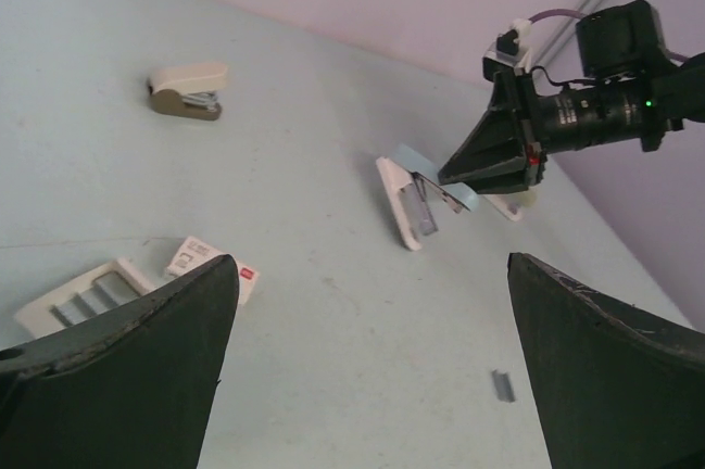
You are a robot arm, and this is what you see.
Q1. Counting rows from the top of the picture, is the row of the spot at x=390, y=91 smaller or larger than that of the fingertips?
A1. smaller

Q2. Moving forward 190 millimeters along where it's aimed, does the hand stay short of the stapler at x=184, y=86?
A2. yes

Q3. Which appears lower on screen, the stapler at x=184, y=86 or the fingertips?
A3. the fingertips

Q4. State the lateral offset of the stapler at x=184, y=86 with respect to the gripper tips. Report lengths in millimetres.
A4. left 164 millimeters

